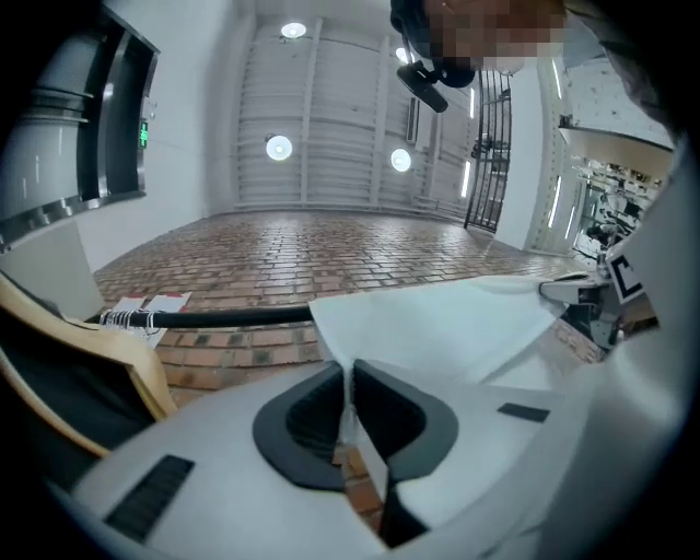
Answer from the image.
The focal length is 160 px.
(1) Distance of the surface at column 278, row 201 from the lens?
Solution: 3.70 metres.
(2) Estimate the true distance between the surface at column 486, row 245 and the surface at column 254, row 211.
Solution: 4.21 metres.
(3) When you look at this picture and think about how far things are from the camera, which would you say is nearer, the surface at column 286, row 165 or the surface at column 486, row 245?
Solution: The surface at column 486, row 245.
